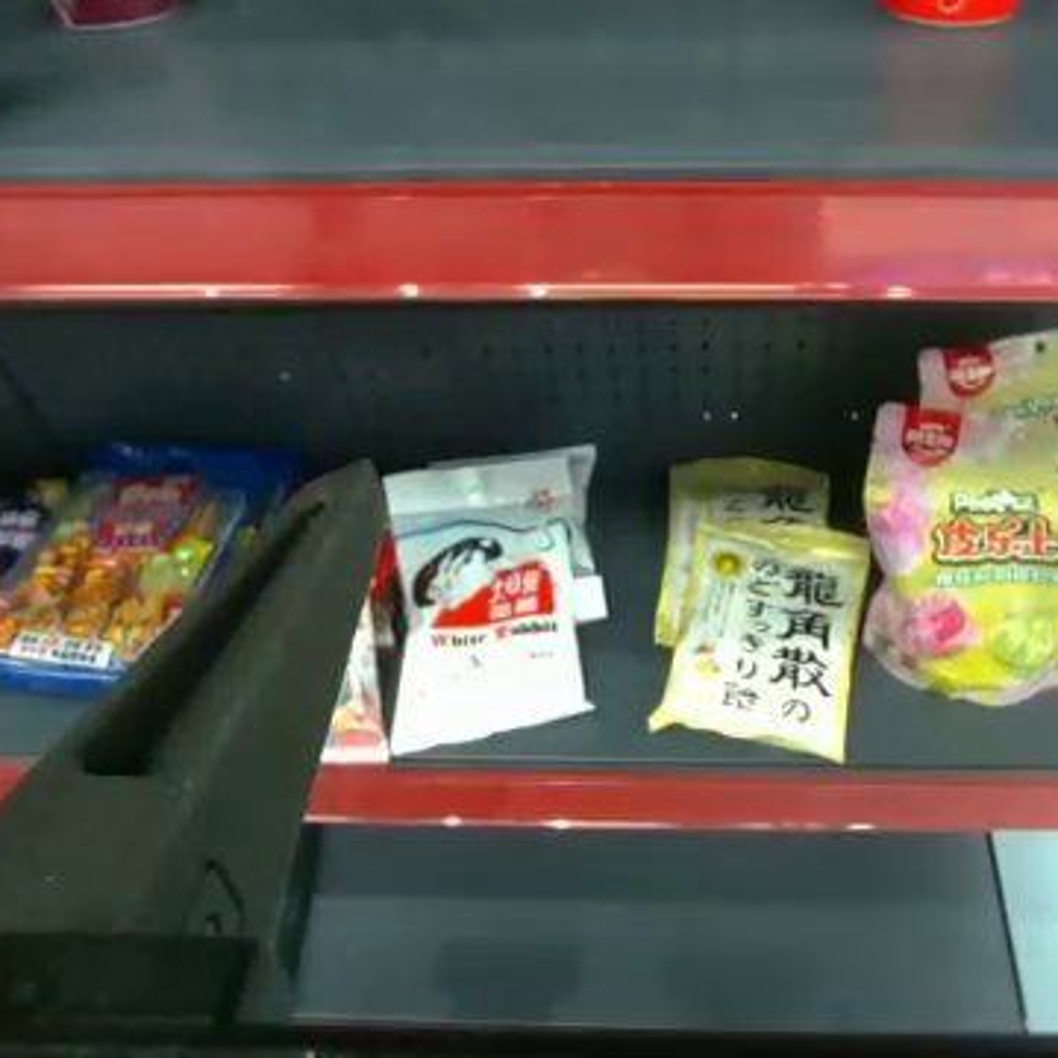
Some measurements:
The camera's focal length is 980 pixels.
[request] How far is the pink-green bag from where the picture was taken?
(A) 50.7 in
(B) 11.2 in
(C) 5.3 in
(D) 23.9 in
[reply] D
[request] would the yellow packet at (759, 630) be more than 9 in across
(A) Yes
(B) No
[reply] B
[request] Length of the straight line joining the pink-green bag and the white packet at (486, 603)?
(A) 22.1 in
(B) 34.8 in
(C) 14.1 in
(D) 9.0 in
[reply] C
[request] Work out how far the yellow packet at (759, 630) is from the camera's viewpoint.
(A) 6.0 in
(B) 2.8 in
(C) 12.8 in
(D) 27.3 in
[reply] D
